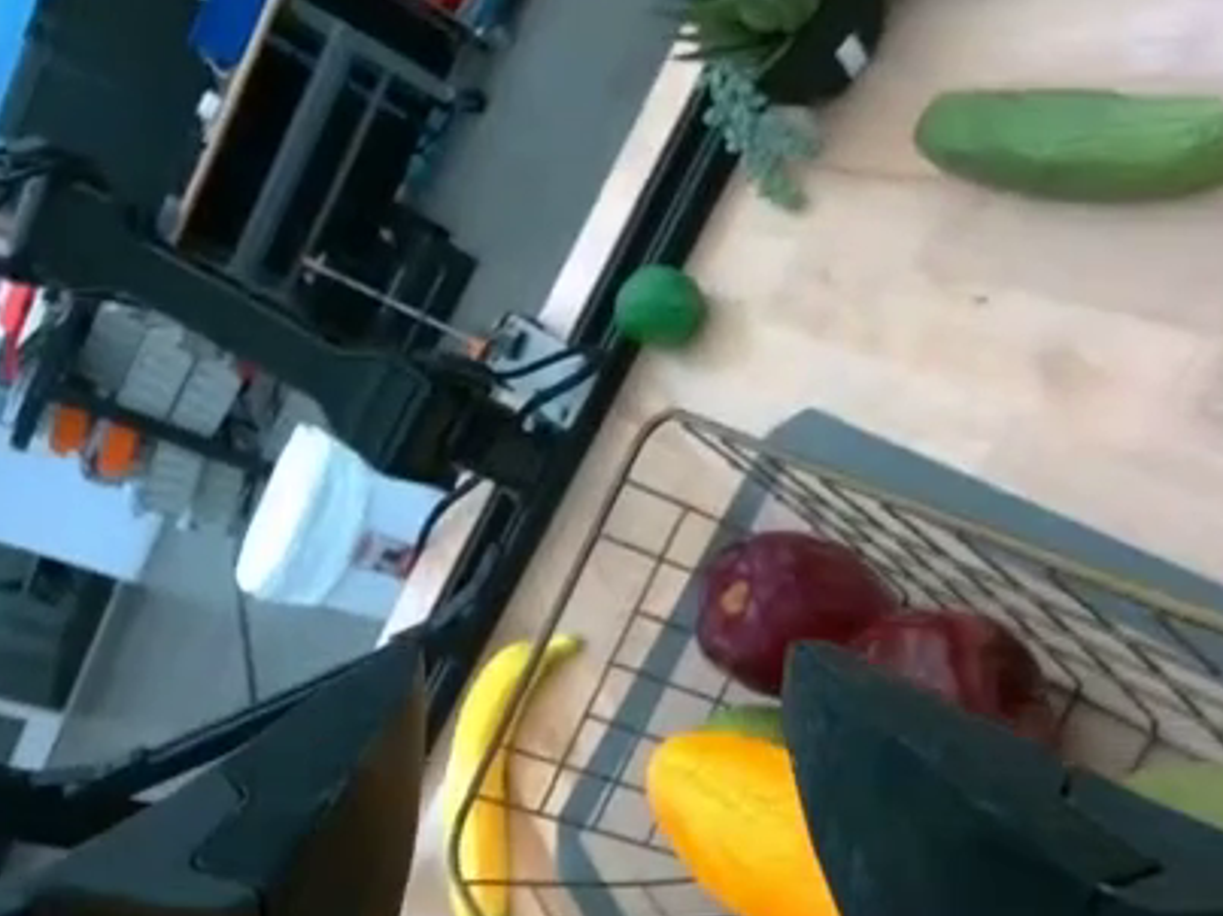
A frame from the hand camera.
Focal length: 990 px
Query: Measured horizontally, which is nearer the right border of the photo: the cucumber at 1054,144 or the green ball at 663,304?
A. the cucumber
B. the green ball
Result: A
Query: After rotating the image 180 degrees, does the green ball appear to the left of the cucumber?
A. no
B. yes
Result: A
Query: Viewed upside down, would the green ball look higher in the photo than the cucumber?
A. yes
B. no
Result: A
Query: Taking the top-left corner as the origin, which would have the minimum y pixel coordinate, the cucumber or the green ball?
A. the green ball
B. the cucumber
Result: B
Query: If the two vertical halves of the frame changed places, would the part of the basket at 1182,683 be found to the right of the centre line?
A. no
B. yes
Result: A
